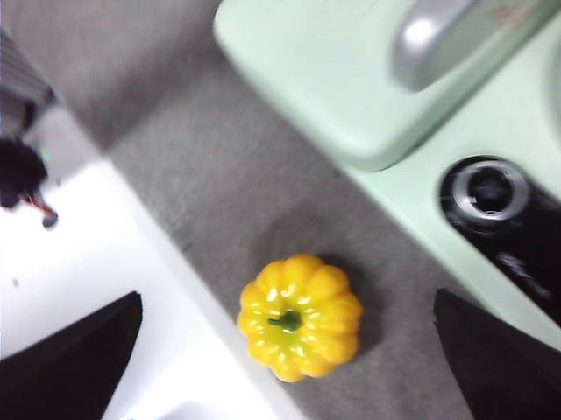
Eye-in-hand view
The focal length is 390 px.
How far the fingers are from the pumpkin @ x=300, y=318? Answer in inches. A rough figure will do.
5 inches
